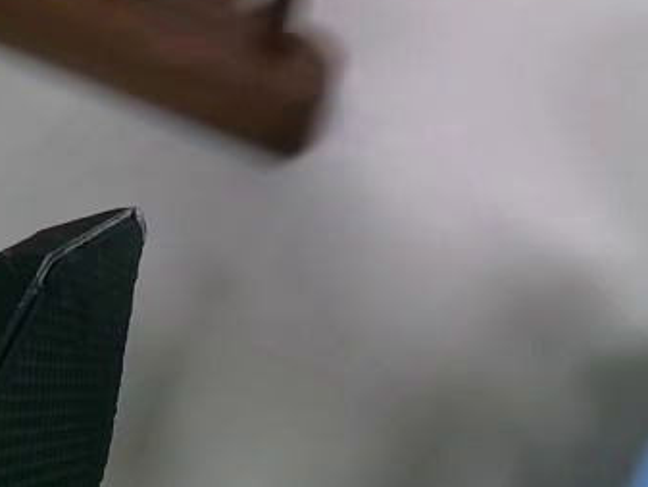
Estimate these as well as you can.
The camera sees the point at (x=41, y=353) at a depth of 7.1 cm.
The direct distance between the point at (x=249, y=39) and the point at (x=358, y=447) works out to 9.2 cm.
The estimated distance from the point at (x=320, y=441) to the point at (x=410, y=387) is 2.1 cm.
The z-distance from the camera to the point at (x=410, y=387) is 14.7 cm.
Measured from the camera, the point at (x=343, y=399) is 14.2 cm away.
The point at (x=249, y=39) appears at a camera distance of 17.0 cm.
